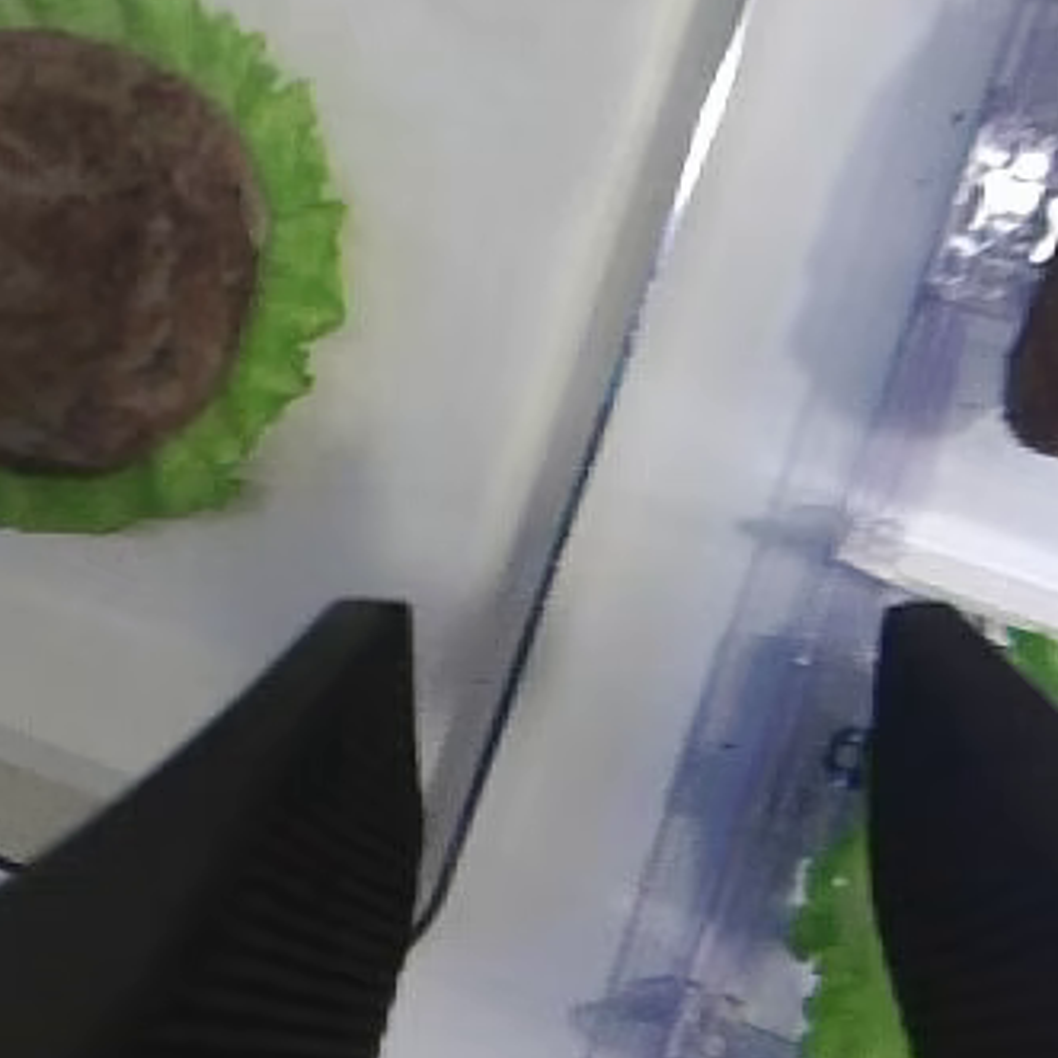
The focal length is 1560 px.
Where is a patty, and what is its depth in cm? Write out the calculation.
Position in the image: (33, 215)
Endpoints: (6, 467), (54, 35)
Size in pixels = √((54 - 6)² + (467 - 35)²) = 435 px
True size ≈ 8.7 cm
Distance = focal length × true size / size in pixels = 1560 × 8.7 / 435 = 31.2 cm
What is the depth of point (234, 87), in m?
0.319
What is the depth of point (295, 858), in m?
0.087
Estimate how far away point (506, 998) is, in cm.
34.0
